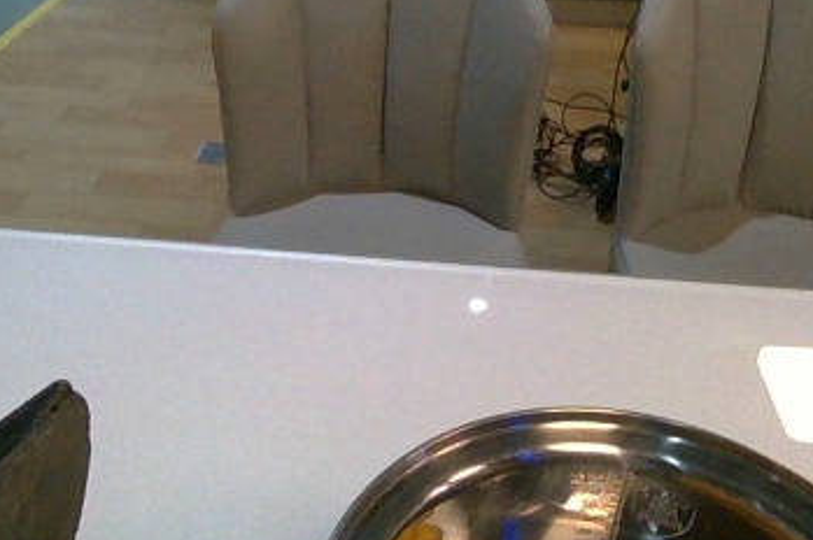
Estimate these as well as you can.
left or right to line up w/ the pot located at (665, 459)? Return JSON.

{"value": "right"}

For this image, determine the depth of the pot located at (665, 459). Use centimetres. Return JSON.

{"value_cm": 40}

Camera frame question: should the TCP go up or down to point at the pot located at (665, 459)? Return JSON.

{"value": "down"}

